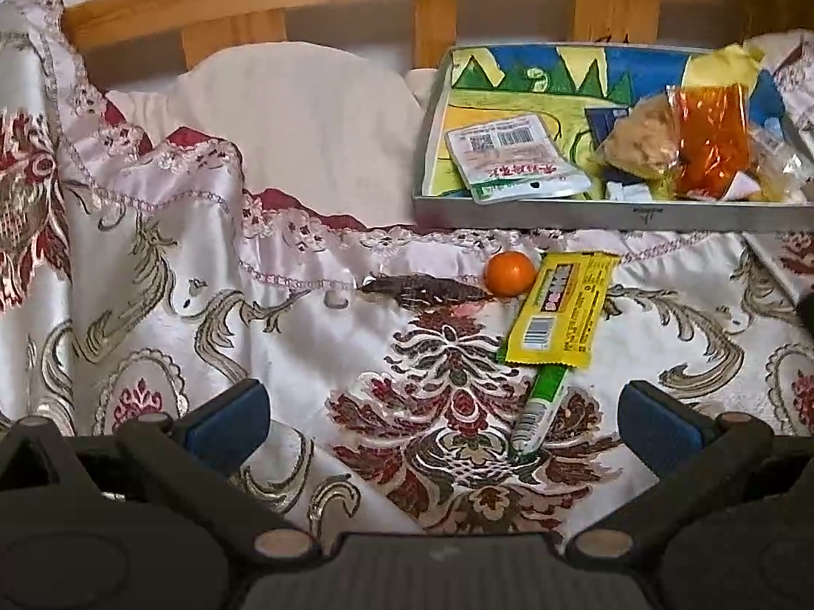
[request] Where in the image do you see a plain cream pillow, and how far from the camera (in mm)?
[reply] x=301, y=117, 501 mm
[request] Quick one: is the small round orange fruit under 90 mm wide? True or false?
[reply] true
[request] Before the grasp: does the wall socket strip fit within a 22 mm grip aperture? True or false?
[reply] wall socket strip not found
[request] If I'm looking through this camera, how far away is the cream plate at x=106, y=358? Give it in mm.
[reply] not found
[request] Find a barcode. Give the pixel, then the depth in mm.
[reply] x=538, y=332, 329 mm
